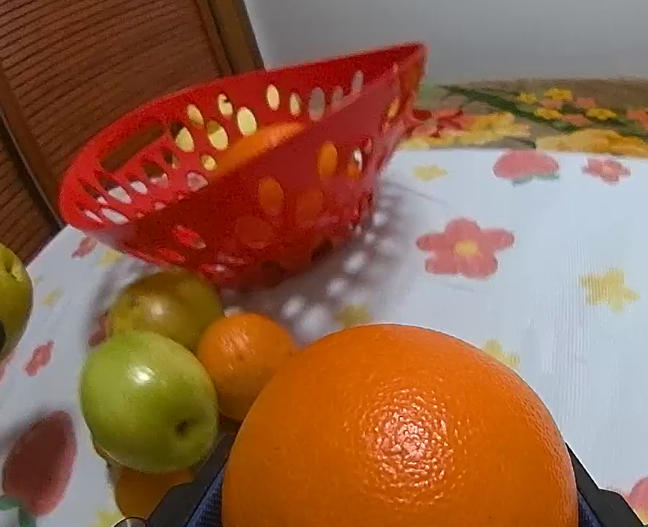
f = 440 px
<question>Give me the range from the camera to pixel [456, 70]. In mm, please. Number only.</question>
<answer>1880</answer>
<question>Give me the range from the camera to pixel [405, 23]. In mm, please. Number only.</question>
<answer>1824</answer>
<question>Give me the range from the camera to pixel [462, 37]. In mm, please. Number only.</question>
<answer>1763</answer>
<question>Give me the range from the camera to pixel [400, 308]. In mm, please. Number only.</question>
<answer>213</answer>
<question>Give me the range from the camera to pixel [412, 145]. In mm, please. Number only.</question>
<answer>1014</answer>
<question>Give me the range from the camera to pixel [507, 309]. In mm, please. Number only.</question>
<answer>191</answer>
